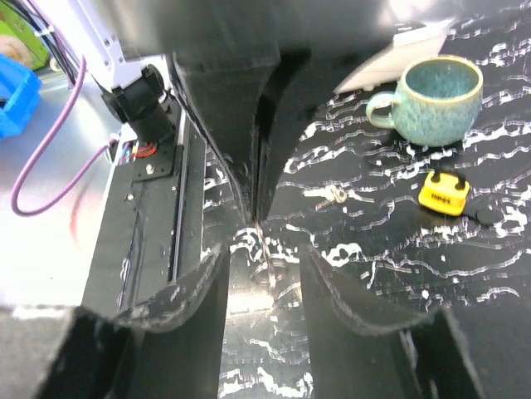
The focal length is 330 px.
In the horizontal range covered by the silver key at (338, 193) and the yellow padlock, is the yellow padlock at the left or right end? Right.
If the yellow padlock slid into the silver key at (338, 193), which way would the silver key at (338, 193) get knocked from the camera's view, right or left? Left.
